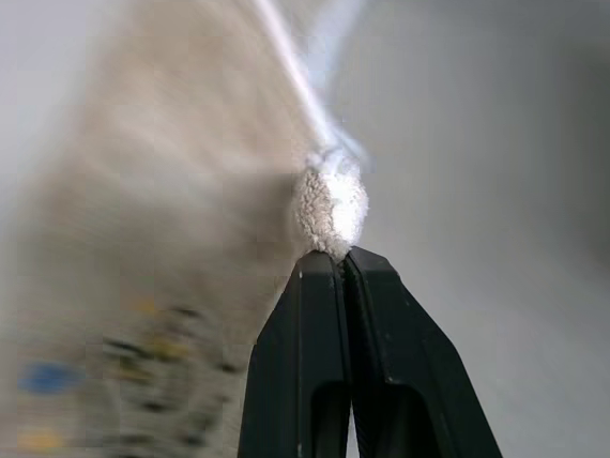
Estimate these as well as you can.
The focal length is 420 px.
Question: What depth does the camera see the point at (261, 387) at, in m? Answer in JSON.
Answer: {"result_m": 0.062}

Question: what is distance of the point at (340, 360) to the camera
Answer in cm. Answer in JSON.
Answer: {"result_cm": 6.3}

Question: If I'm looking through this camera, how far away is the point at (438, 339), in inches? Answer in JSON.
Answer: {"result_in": 2.7}

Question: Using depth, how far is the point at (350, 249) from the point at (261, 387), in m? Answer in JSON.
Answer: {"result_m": 0.038}

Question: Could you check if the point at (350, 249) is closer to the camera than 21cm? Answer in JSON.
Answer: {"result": true}

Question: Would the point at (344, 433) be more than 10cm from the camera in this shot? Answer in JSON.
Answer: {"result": false}

